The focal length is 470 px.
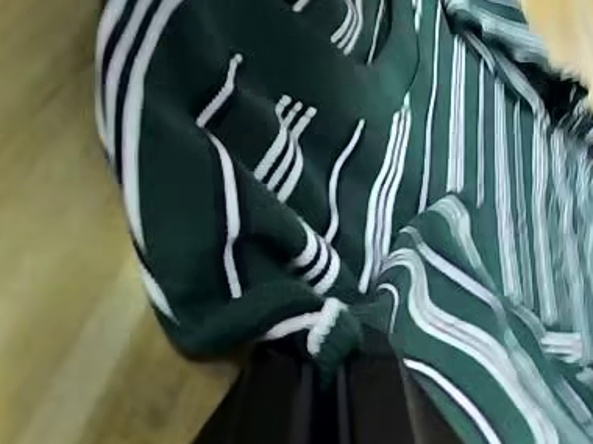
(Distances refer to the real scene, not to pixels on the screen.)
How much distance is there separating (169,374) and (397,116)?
0.383ft

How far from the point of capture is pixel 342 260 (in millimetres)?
122

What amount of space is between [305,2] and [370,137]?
4.3cm

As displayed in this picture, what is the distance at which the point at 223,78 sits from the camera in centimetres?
11.1

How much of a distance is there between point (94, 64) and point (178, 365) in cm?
6.0

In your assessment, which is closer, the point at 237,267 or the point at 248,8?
the point at 237,267

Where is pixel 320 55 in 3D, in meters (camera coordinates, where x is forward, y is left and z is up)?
(0.139, -0.007, 0.046)

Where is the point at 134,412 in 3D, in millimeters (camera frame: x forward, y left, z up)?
(80, 28, -33)

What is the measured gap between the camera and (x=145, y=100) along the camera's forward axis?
0.10 meters

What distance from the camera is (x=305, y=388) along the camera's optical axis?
0.07m

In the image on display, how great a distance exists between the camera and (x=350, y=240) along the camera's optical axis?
0.420 feet

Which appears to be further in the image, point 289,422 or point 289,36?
point 289,36

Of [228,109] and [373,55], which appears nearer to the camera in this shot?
[228,109]

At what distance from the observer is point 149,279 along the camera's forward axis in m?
0.09

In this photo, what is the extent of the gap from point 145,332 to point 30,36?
0.195ft

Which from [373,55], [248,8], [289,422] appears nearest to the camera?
[289,422]

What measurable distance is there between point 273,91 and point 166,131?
42 mm

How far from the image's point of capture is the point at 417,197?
15.6 cm

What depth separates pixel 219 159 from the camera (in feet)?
0.31

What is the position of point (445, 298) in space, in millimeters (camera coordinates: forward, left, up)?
(138, -45, -23)

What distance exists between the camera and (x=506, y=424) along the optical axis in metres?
0.12

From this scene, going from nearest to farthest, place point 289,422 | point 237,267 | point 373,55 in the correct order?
point 289,422, point 237,267, point 373,55

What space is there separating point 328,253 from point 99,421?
0.200 ft
